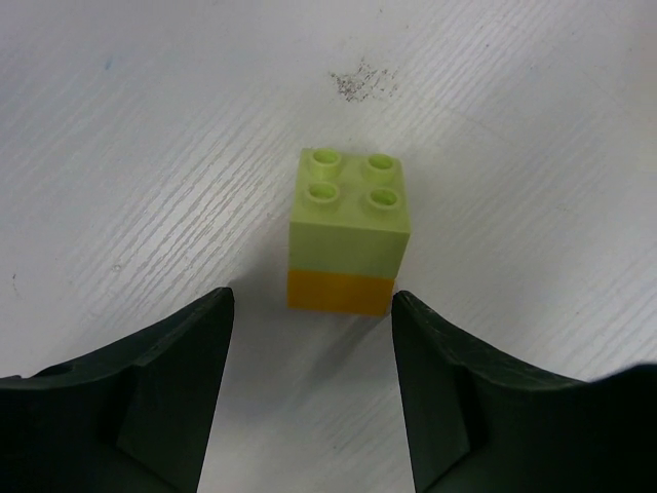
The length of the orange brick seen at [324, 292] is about 1.2 inches.
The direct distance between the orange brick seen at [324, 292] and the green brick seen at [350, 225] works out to 1.1 inches.
